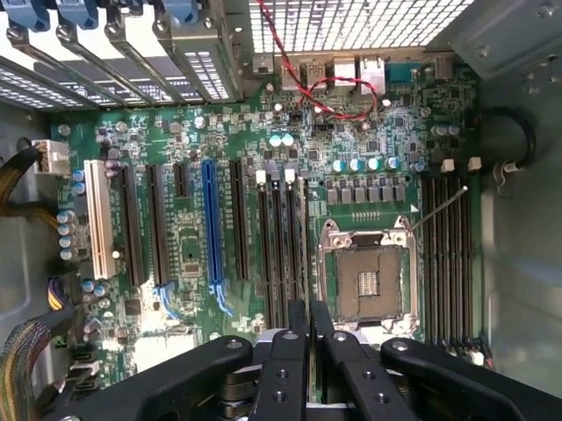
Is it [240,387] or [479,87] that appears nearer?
[240,387]

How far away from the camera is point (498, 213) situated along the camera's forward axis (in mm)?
255

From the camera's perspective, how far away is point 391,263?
0.883 ft

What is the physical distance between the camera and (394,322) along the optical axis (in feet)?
0.890

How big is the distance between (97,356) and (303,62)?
27.0cm

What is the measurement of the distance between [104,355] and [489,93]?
354 millimetres

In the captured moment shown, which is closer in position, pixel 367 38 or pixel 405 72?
pixel 367 38

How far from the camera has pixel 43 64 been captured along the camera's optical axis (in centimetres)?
17.2

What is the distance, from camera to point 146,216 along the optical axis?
0.863ft

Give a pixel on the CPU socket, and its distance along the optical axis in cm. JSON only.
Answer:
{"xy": [366, 280], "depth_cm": 26.9}

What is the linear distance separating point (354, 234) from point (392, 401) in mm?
196

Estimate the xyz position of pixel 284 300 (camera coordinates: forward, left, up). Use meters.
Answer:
(0.267, -0.004, -0.066)

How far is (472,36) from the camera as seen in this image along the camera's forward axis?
19.2cm

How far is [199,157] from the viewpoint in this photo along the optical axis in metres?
0.261

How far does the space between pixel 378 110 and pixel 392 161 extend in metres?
0.041

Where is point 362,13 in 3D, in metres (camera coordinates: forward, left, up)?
(0.176, -0.042, 0.103)

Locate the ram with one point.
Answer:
(305, 245)

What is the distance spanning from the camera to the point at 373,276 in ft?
0.884

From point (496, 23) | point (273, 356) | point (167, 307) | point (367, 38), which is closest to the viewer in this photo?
point (273, 356)
